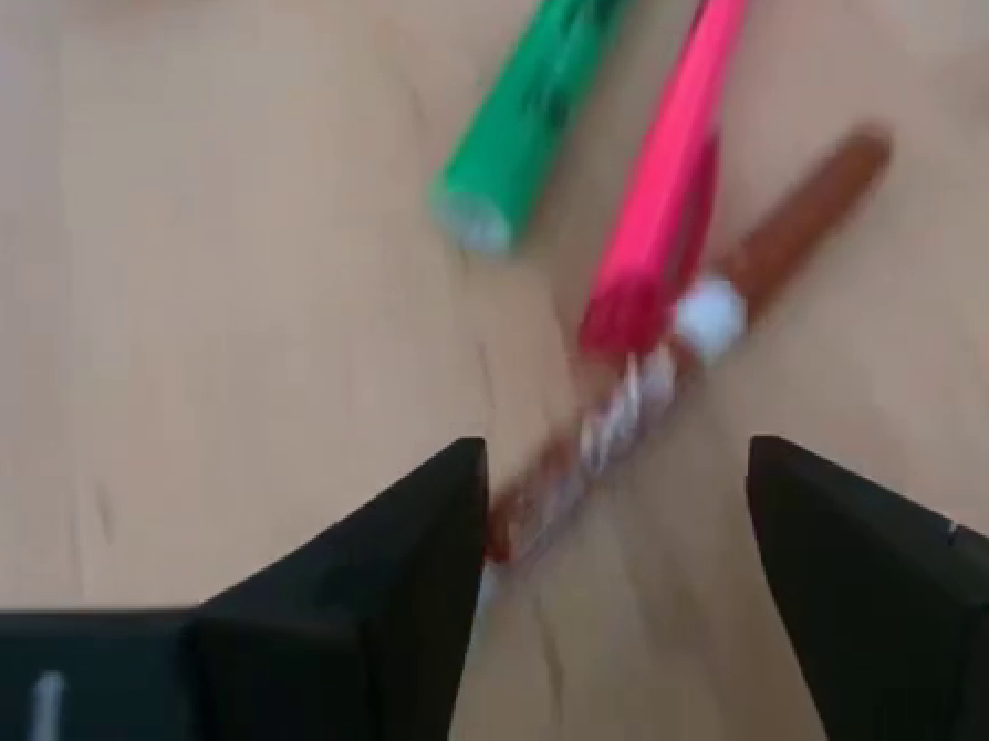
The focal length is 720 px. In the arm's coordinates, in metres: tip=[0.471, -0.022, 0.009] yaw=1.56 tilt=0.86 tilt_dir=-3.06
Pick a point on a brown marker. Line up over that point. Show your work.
Brown marker: pixel (698, 330)
Going straight down, the gripper lands at: (627, 493)
Offset right in the image ≈ 0.014 m
Offset up in the image ≈ 0.025 m
Image right, in the arm's axes = (cos(yaw), sin(yaw)) = (cos(1.56), sin(1.56)) = (0.011, 1.000)
Image up, in the arm's axes = (-sin(yaw), cos(yaw)) = (-1.000, 0.011)
Move = offset right × image right + offset up × image up = 0.014 × (0.011, 1.000) + 0.025 × (-1.000, 0.011) = (-0.025, 0.014) m
Target = tip + move = (0.471, -0.022) + (-0.025, 0.014) = (0.446, -0.008) m
Distance to move = √((-0.025)² + 0.014²) = 0.029 m
Lined up before the move (within 0.02 m)? 0.029 ≥ 0.02, so no
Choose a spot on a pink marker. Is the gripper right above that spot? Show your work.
Pink marker: pixel (675, 155)
Going straight down, the gripper lands at: (627, 493)
Offset right in the image ≈ 0.012 m
Offset up in the image ≈ 0.056 m
Image right, in the arm's axes = (cos(yaw), sin(yaw)) = (cos(1.56), sin(1.56)) = (0.011, 1.000)
Image up, in the arm's axes = (-sin(yaw), cos(yaw)) = (-1.000, 0.011)
Move = offset right × image right + offset up × image up = 0.012 × (0.011, 1.000) + 0.056 × (-1.000, 0.011) = (-0.056, 0.013) m
Target = tip + move = (0.471, -0.022) + (-0.056, 0.013) = (0.415, -0.009) m
Distance to move = √((-0.056)² + 0.013²) = 0.057 m
Lined up (within 0.02 m)? 0.057 ≥ 0.02, so no
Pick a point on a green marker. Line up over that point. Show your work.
Green marker: pixel (543, 87)
Going straight down, the gripper lands at: (627, 493)
Offset right in the image ≈ -0.012 m
Offset up in the image ≈ 0.076 m
Image right, in the arm's axes = (cos(yaw), sin(yaw)) = (cos(1.56), sin(1.56)) = (0.011, 1.000)
Image up, in the arm's axes = (-sin(yaw), cos(yaw)) = (-1.000, 0.011)
Move = offset right × image right + offset up × image up = -0.012 × (0.011, 1.000) + 0.076 × (-1.000, 0.011) = (-0.076, -0.011) m
Target = tip + move = (0.471, -0.022) + (-0.076, -0.011) = (0.395, -0.033) m
Distance to move = √((-0.076)² + (-0.011)²) = 0.077 m
Lined up before the move (within 0.02 m)? 0.077 ≥ 0.02, so no
